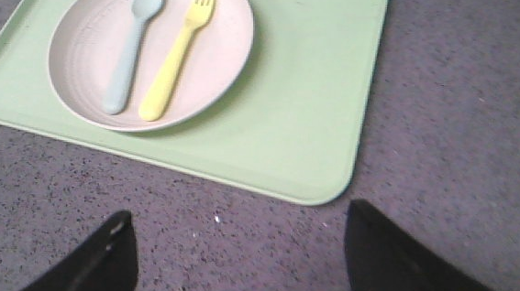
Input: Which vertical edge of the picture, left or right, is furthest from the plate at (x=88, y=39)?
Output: Right.
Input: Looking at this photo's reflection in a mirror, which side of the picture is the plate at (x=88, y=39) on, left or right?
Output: Right.
